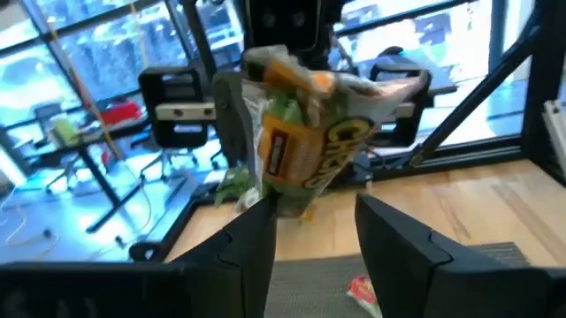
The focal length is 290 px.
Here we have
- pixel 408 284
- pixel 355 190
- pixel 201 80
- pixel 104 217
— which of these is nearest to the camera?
pixel 408 284

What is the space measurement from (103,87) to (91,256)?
2.183 meters

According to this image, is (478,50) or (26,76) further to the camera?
(26,76)

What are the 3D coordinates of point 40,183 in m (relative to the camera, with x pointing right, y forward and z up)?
(-3.123, 3.603, -0.274)

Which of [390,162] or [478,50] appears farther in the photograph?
[478,50]

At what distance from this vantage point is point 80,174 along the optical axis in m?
3.457

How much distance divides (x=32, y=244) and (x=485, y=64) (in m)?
4.642

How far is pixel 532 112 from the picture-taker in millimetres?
495

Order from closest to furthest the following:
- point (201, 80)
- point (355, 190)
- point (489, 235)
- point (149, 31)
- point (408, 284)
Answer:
point (408, 284), point (201, 80), point (489, 235), point (355, 190), point (149, 31)

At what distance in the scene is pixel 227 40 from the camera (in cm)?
301.6

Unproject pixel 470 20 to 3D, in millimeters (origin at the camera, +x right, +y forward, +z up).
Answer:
(1805, 2766, 1381)

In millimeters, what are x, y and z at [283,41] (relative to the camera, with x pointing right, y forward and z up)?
(-1, 187, 79)

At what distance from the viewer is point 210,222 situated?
25.12 inches

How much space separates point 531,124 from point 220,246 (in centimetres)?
63.6

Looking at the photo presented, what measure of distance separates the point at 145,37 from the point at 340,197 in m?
3.379

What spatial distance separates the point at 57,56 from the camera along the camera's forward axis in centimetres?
329.5

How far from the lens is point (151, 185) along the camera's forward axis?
2.984 m

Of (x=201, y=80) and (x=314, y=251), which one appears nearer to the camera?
(x=201, y=80)

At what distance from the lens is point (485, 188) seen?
49.9 centimetres

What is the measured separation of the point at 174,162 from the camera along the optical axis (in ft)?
10.511

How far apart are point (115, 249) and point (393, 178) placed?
7.326ft

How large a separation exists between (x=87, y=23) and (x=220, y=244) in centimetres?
404.6

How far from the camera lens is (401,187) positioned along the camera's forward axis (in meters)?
0.564
